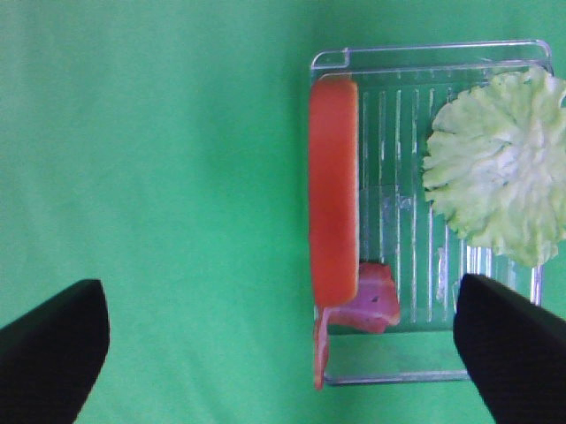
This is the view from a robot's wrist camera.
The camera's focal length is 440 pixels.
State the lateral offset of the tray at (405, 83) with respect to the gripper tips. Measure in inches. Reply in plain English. Should be 3.4 in right.
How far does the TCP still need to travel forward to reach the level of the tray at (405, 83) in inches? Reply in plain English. I'd say 7.7 in.
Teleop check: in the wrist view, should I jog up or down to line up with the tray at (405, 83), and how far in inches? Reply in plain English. Looks like 1.5 in up.
